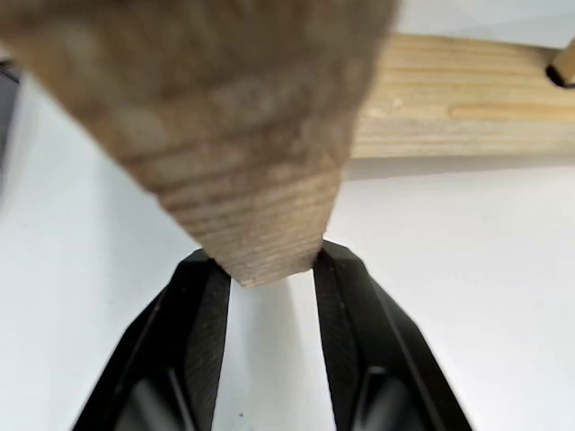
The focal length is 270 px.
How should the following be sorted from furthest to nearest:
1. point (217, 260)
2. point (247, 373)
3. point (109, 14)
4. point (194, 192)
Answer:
point (247, 373) > point (217, 260) > point (194, 192) > point (109, 14)

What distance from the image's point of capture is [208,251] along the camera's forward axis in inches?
2.64

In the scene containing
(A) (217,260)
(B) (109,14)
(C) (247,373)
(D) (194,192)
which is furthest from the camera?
(C) (247,373)

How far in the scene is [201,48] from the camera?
0.030 metres

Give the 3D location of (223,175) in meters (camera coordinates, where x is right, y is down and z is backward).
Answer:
(-0.011, -0.010, -0.048)

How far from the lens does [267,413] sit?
0.322 ft

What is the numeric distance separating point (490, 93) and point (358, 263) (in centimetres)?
9.8

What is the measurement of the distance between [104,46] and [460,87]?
0.411ft

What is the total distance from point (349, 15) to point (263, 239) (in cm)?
4.6

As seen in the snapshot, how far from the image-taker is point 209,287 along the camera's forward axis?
0.067 m

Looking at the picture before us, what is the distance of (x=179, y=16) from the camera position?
2.8cm

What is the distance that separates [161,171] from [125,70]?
0.016 m

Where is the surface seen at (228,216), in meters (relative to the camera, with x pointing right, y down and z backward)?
(-0.012, -0.003, -0.058)

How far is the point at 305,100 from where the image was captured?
38mm

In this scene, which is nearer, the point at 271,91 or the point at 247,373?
the point at 271,91

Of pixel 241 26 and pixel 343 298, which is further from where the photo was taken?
pixel 343 298

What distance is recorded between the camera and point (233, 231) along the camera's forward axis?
61 mm

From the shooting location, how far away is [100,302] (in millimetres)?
120

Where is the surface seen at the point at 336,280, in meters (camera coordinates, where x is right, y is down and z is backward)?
(0.013, 0.012, -0.067)

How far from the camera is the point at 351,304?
0.202 ft

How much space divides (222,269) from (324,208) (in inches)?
1.46

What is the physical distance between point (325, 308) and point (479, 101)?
10.4 cm
